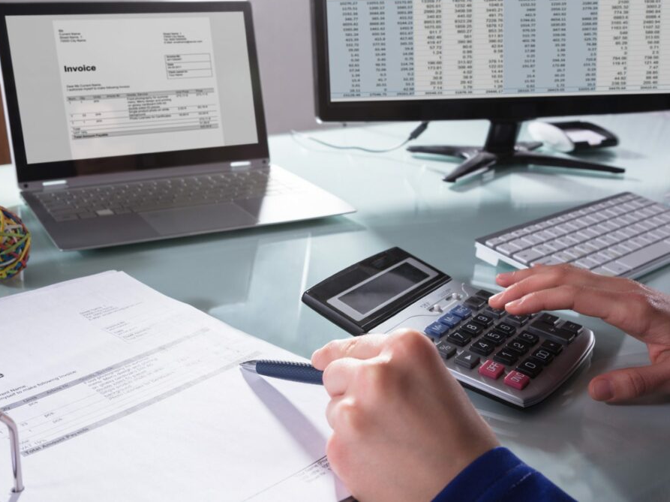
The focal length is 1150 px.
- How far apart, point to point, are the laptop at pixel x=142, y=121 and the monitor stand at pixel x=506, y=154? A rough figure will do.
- approx. 44 centimeters
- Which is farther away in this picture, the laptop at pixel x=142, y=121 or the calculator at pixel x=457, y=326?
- the laptop
